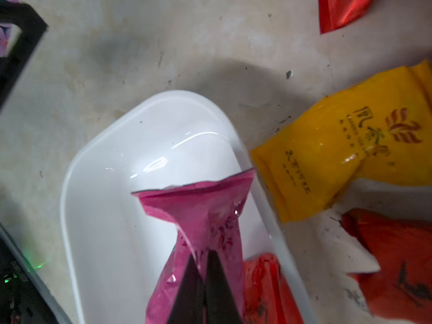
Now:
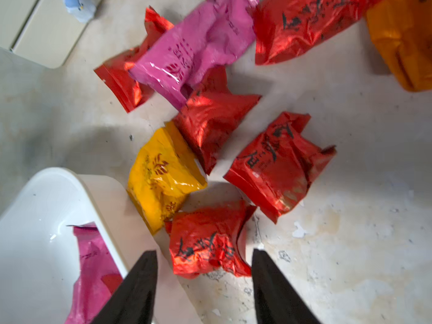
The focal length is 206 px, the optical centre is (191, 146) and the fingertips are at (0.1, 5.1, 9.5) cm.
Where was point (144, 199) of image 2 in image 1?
[327, 172]
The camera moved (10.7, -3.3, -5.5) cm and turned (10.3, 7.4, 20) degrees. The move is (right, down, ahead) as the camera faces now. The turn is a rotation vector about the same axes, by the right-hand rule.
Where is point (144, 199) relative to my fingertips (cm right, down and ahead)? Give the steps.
Match in image 1: (327, 172)
Lens distortion: small
With the camera's turn undone = (327, 172) rotated by (-10.3, -7.4, -20) degrees = (301, 165)
Parallax in x = 301 − 144 = 157 px
Pixels from centre = 301 − 191 = 110 px
Depth = (focal length × move right − pixels from centre × move ahead) / parallax = (206 × 10.7 − 110 × (-5.5)) / 157 = (2204.2 − (-605)) / 157 = 2809.2 / 157 = 17.9 cm
Right of the camera ≈ -4.1 cm
Down from the camera ≈ 4.3 cm
Offset = (right, down, depth) − fingertips = (-4.1, 4.3, 17.9) − (0.1, 5.1, 9.5) = (-4.2, -0.8, 8.4) cm
Between the fingers? no
